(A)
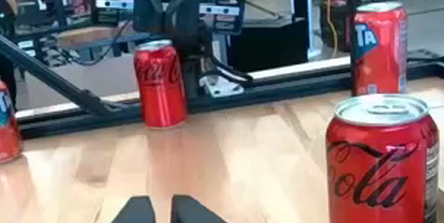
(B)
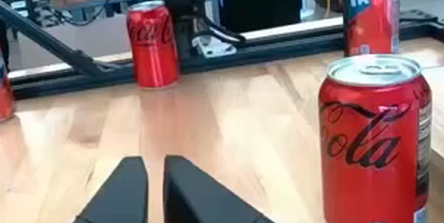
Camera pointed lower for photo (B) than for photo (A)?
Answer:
Yes
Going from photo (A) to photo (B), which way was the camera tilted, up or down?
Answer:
Down
